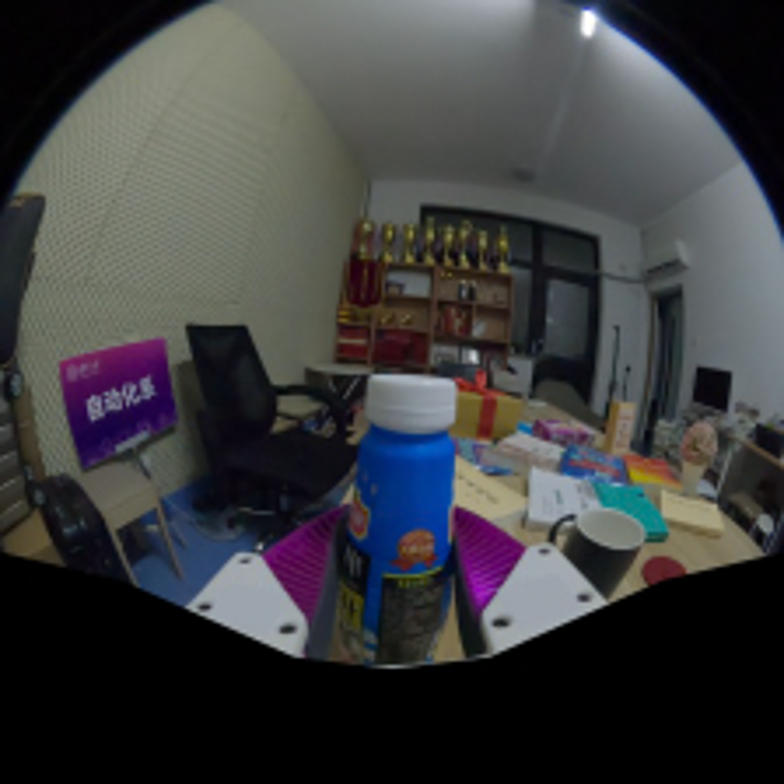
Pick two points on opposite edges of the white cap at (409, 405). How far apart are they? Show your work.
Physical size ≈ 1.8 cm
Edge pixels: (409, 376), (409, 432)
Size in pixels = 432 − 376 = 56 px
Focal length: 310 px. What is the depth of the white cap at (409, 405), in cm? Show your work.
Depth = focal length × physical size ÷ size in pixels = 310 × 1.8 ÷ 56 = 10.0 cm
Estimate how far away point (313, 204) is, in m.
2.149
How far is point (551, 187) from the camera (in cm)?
262.7
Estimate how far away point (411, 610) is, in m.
0.099
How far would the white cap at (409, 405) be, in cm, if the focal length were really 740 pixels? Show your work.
Depth = focal length × physical size ÷ size in pixels = 740 × 1.8 ÷ 56 = 23.8 cm
